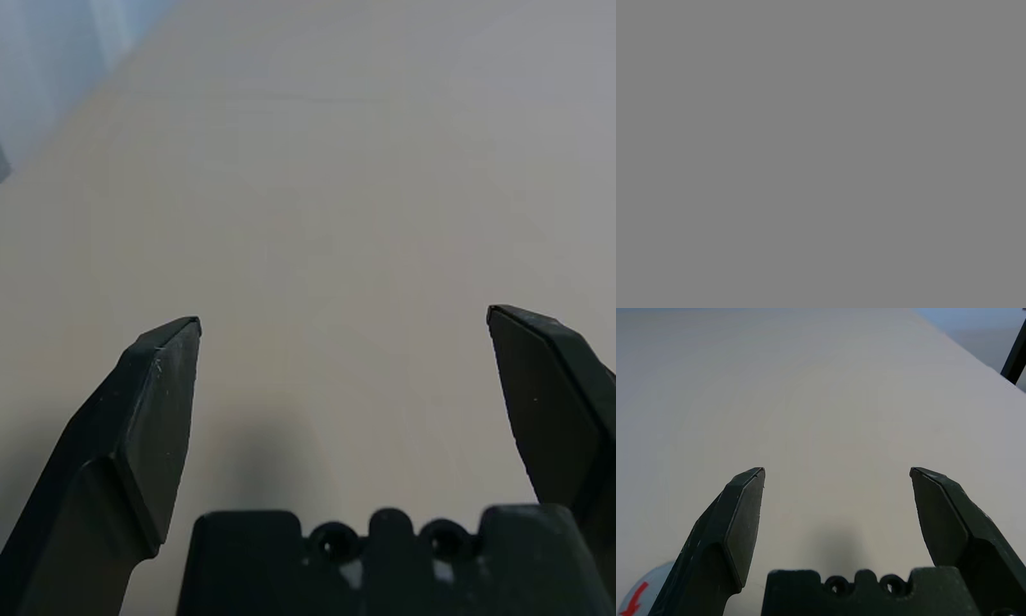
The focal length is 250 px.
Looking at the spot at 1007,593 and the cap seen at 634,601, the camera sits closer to the spot at 1007,593.
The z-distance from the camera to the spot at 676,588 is 6.3 centimetres.
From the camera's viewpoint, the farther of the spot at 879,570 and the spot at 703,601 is the spot at 879,570.
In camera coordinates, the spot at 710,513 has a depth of 8.8 centimetres.
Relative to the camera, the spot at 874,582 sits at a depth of 6.0 centimetres.
